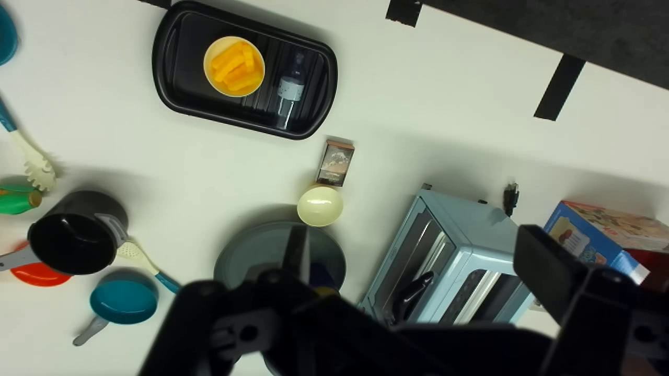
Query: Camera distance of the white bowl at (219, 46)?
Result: about 53.1 centimetres
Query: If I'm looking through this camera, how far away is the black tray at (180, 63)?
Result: about 54.6 centimetres
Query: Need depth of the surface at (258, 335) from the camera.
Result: about 11.6 centimetres
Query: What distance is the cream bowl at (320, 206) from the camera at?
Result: about 68.3 centimetres
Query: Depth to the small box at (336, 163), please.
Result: about 65.8 centimetres
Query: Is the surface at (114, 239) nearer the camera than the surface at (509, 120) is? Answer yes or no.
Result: yes
